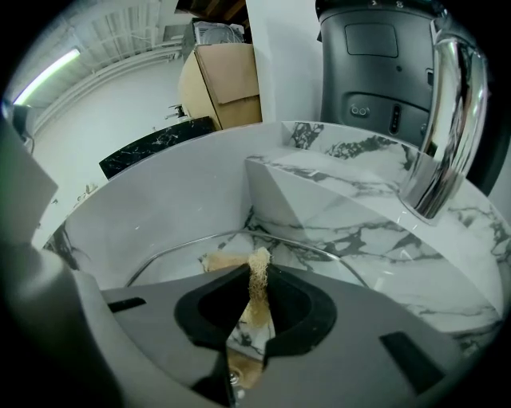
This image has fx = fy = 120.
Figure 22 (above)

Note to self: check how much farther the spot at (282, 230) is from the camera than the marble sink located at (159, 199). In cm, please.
7
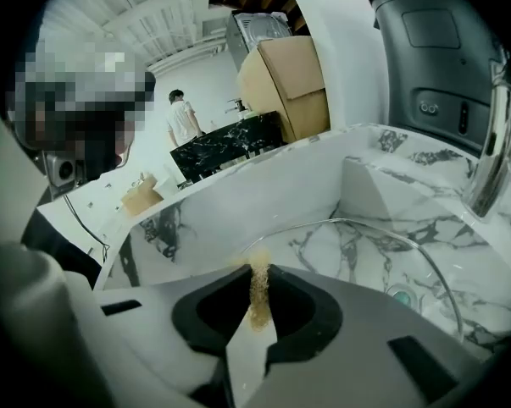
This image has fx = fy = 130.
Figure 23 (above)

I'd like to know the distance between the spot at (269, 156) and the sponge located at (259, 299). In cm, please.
15
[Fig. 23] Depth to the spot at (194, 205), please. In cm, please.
14
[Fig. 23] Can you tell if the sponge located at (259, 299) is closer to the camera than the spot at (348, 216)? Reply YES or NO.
YES
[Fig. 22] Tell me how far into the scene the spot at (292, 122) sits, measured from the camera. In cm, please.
16
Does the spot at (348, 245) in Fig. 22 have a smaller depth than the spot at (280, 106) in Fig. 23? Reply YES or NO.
YES
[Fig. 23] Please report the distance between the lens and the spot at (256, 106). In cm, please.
66
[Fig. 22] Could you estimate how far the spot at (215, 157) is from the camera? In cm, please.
13
